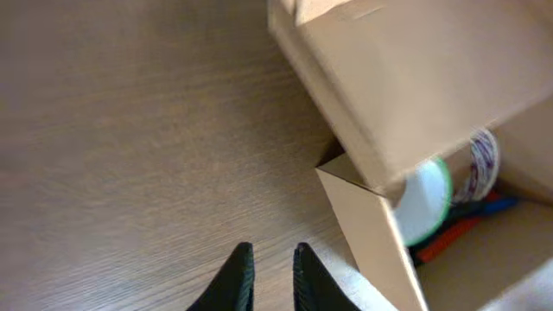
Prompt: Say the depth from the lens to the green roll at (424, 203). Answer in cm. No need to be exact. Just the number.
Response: 25

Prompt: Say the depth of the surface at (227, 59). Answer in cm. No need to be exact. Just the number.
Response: 23

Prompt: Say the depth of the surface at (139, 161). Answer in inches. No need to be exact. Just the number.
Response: 9

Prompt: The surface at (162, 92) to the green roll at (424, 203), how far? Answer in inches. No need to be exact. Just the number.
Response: 10

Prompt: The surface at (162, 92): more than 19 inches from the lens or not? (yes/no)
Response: No.

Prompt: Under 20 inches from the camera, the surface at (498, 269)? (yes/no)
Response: Yes.

